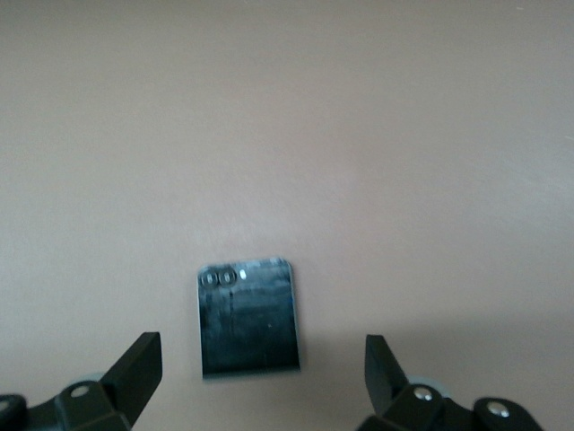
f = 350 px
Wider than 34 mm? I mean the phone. yes
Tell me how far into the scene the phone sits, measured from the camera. 265 mm
